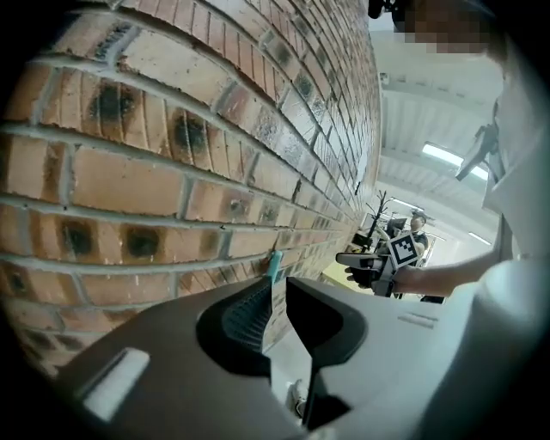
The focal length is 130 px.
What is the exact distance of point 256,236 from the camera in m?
0.229

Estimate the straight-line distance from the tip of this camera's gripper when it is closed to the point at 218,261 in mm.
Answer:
122

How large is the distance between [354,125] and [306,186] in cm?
40.8

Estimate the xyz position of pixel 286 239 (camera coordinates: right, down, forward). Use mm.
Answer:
(25, 57, 315)

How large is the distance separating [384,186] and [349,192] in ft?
12.728

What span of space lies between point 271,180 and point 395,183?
14.422ft

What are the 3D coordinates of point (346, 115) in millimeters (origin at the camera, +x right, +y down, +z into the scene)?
(235, -338, 338)

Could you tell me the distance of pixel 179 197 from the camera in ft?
0.380

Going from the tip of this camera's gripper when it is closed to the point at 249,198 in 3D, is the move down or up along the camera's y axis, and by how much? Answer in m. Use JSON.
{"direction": "up", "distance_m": 0.080}

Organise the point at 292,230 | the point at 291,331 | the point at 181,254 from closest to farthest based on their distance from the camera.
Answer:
the point at 181,254 < the point at 292,230 < the point at 291,331

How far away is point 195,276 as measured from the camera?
159mm

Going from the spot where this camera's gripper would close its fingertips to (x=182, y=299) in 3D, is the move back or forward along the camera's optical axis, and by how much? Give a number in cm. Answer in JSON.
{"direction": "back", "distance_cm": 4.0}

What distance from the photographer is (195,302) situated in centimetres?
7.0

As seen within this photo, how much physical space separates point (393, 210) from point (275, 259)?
15.436 feet

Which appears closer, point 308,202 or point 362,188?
point 308,202

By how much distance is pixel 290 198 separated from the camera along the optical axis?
0.875ft

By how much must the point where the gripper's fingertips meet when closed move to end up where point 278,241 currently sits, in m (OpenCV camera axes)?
(-0.003, 0.005, 0.183)

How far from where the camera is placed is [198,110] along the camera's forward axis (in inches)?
3.75

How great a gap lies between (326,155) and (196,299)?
15.18 inches

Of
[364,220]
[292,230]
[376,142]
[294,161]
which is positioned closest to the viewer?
[294,161]

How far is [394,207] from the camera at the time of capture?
3211mm

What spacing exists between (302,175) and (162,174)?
24.3 cm

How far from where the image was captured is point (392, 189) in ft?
10.126

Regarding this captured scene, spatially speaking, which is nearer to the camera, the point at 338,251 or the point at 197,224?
the point at 197,224

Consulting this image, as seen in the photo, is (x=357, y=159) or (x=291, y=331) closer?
(x=357, y=159)

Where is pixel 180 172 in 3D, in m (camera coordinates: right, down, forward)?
(-0.095, -0.044, 0.109)

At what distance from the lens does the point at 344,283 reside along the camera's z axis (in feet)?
2.800
